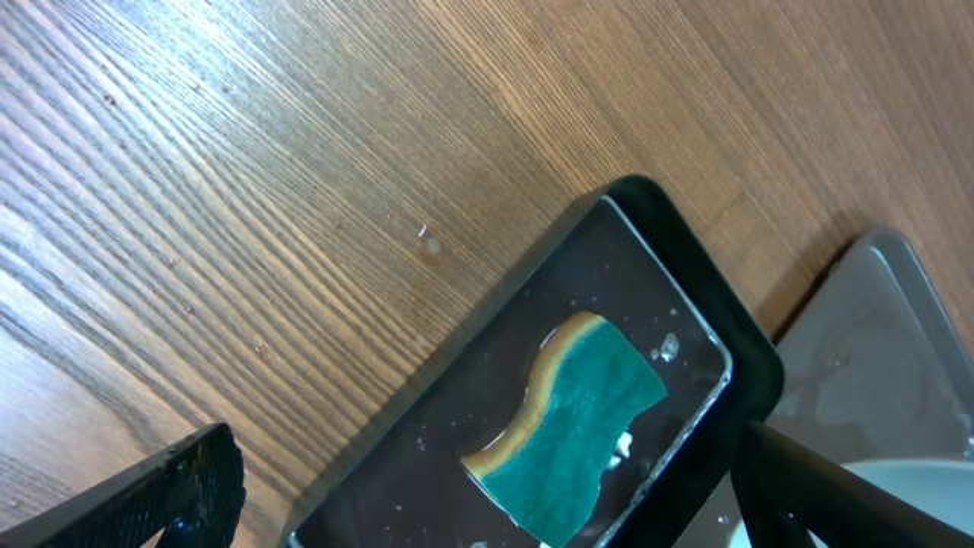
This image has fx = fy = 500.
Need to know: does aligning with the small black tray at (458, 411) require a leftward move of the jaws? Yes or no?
Yes
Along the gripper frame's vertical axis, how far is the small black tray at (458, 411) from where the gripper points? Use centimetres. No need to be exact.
Down by 12 cm
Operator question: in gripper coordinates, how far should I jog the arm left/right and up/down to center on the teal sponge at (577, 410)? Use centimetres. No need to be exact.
Right by 5 cm; down by 11 cm
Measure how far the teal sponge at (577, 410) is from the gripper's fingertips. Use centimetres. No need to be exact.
18 cm
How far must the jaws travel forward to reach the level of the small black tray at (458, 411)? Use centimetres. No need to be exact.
14 cm
